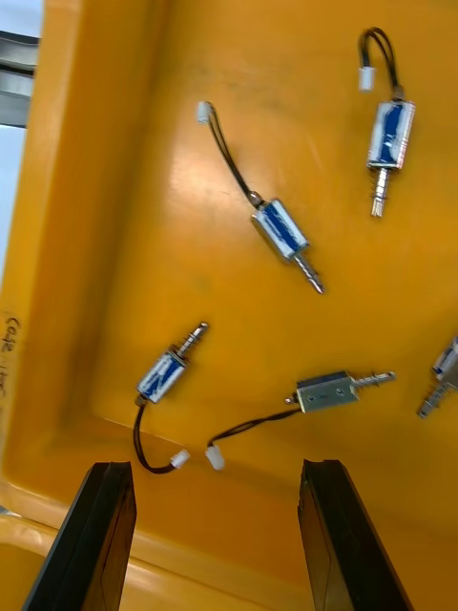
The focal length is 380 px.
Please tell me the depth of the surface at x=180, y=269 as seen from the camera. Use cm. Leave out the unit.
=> 21.2
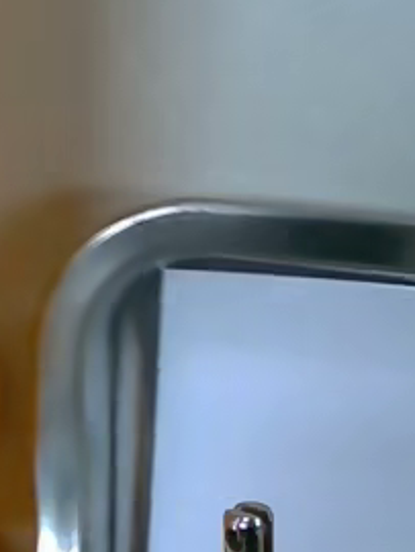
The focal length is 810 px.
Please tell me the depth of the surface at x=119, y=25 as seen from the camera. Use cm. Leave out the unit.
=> 19.4
